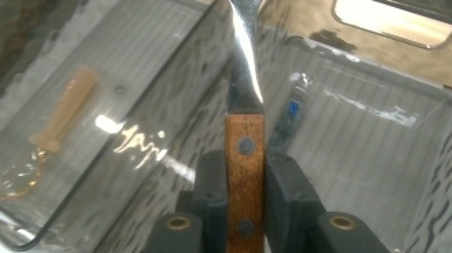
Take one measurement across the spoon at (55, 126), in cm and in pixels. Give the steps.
True size ≈ 12.8 cm
Opposite edges: (2, 200), (94, 74)
Size in the image = √((94 - 2)² + (200 - 74)²) = 156 px
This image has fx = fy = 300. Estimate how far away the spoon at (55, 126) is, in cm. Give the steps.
Depth = focal length · true size / size in the image = 300 · 12.8 / 156 = 24.6 cm
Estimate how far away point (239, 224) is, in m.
0.09
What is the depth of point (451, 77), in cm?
23.6
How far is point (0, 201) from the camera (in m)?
0.23
